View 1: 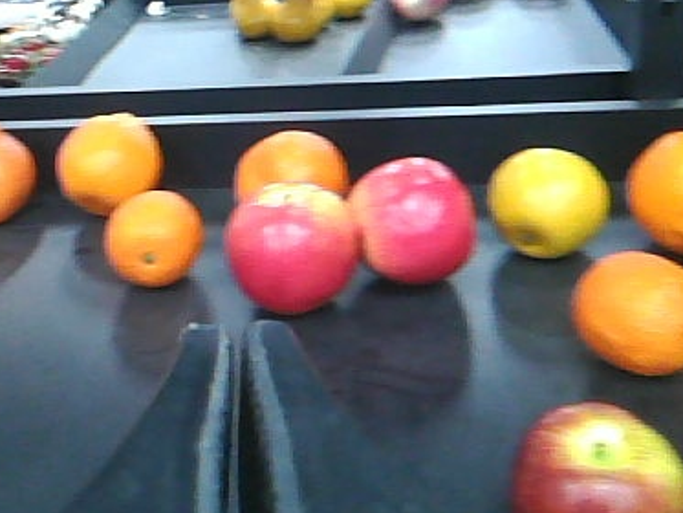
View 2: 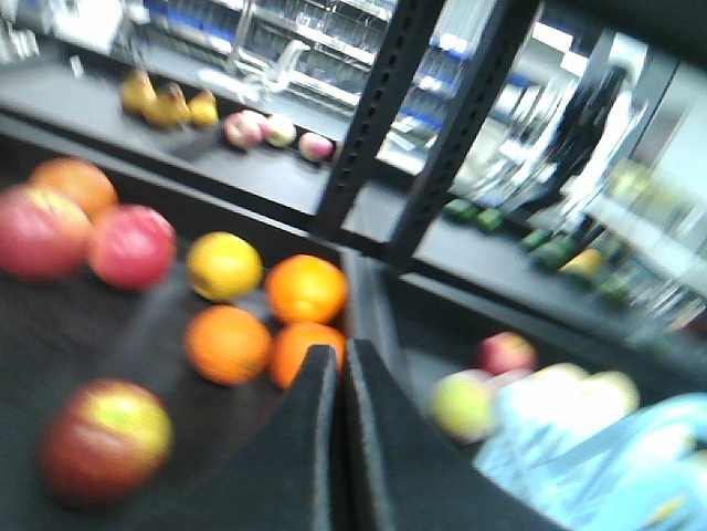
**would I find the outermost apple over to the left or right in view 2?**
Left

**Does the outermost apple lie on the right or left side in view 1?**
Right

